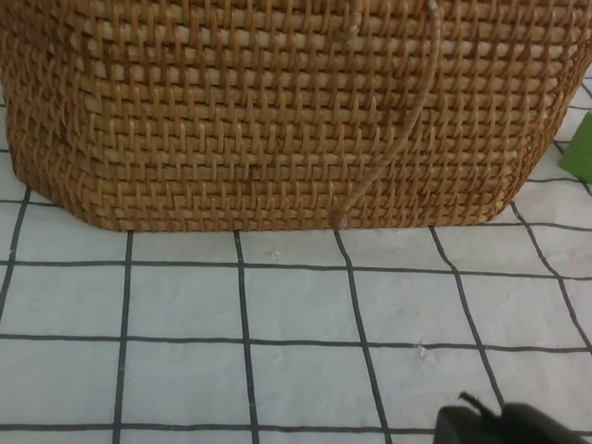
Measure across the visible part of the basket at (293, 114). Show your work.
Actual size ≈ 23.9 cm
Edges: (6, 115), (564, 115)
Apparent size = 564 - 6 = 558 px
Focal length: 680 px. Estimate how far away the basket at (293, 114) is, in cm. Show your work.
Depth = focal length × actual size / apparent size = 680 × 23.9 / 558 = 29.1 cm
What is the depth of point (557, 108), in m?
0.29
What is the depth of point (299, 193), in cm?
29.4
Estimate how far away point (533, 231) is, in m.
0.33
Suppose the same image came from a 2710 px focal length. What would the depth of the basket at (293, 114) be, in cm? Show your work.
Depth = focal length × actual size / apparent size = 2710 × 23.9 / 558 = 116.1 cm
